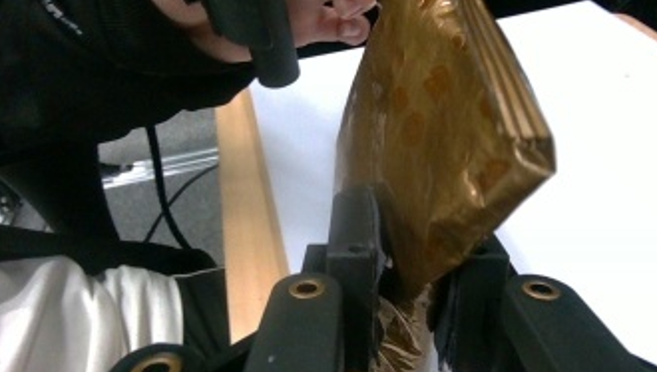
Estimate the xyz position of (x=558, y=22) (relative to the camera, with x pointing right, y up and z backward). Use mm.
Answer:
(311, 221, -571)

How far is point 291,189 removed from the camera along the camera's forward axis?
16.27 inches

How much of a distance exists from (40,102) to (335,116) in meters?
0.268

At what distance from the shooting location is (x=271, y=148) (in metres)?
0.460

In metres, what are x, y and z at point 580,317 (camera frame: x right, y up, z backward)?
(0.039, -0.020, -0.063)

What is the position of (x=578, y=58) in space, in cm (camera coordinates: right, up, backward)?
(30.2, 15.4, -50.8)

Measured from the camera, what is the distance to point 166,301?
396 mm

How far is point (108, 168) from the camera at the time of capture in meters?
1.540

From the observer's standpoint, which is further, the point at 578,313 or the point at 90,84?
the point at 90,84

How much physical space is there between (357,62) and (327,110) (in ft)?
0.343

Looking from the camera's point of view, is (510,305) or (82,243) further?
(82,243)

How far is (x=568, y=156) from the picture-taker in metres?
0.397

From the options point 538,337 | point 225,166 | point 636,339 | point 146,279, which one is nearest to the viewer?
point 538,337

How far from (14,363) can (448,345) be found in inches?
13.10

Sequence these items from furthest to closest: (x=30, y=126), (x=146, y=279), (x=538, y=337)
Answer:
(x=146, y=279)
(x=30, y=126)
(x=538, y=337)

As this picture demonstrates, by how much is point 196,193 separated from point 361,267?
1.420 meters

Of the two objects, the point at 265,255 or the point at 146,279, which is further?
the point at 146,279

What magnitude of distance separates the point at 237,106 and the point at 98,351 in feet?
1.065

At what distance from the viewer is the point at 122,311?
38.2 centimetres

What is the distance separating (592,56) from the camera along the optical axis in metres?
0.507

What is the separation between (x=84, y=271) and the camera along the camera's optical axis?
416mm

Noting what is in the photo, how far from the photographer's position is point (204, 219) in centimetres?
134.4

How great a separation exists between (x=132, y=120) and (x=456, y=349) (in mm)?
331
